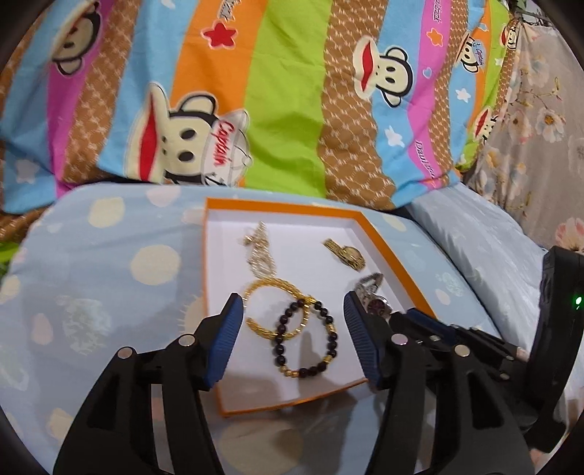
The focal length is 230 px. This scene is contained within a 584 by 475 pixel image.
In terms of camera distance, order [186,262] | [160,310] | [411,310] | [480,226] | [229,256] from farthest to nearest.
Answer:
[480,226] > [229,256] > [186,262] > [411,310] > [160,310]

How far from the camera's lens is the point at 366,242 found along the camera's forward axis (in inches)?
11.29

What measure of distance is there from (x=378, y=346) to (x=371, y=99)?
1.732 feet

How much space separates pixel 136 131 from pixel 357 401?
17.43 inches

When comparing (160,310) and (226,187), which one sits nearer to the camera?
(160,310)

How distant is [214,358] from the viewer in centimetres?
7.2

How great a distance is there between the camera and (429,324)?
0.502ft

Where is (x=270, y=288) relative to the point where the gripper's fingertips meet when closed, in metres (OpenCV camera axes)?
(-0.019, 0.012, 0.070)

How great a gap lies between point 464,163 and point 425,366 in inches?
40.51

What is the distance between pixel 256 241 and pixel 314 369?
5.32 inches

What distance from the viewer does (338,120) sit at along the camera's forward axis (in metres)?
0.391

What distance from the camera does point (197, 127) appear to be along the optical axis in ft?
0.997

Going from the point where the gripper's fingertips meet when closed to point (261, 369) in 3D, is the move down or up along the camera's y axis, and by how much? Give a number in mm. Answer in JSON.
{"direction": "down", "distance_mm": 60}

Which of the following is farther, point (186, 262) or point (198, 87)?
point (198, 87)

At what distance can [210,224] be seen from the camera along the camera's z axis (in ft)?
0.783

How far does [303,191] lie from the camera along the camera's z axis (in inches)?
15.29

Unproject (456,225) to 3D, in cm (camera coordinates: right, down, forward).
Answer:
(34.4, -2.5, 38.0)

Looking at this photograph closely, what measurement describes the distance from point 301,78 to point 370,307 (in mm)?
400

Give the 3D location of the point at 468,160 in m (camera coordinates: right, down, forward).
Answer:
(0.770, -0.335, 0.712)

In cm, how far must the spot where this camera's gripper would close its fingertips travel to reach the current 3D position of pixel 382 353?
6.9

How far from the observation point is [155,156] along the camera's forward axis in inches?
11.51

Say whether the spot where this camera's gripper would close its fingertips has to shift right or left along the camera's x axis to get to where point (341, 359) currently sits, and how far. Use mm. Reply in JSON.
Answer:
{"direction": "right", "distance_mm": 41}

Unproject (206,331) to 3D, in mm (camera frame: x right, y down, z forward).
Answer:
(-35, 39, 83)

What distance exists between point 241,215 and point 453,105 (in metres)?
0.809

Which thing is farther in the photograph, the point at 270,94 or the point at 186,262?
the point at 270,94

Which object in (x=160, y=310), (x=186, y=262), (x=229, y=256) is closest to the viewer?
(x=160, y=310)

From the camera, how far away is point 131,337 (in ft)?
0.406
